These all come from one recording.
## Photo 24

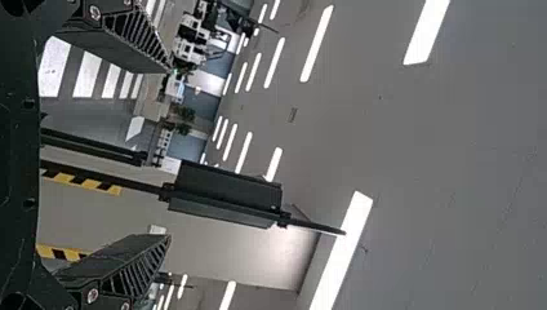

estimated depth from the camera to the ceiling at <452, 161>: 1.72 m
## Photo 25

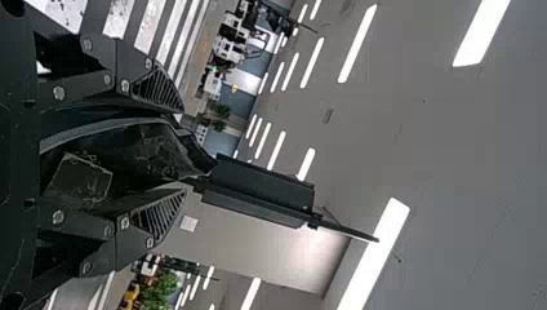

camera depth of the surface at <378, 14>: 3.85 m
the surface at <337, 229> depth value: 1.83 m
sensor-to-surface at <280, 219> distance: 1.85 m
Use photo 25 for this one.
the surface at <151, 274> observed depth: 7.64 m
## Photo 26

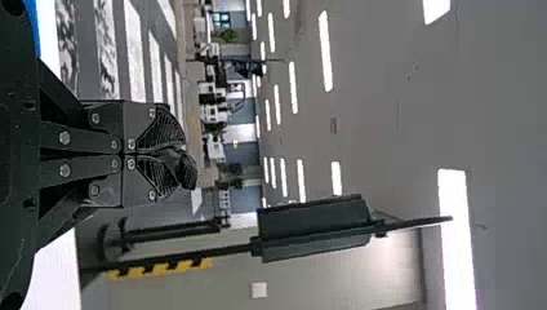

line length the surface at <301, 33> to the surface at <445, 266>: 4.66 m
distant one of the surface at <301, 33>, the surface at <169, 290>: the surface at <301, 33>
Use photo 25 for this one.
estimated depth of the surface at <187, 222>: 2.36 m
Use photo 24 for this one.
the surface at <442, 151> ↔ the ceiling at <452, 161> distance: 0.10 m
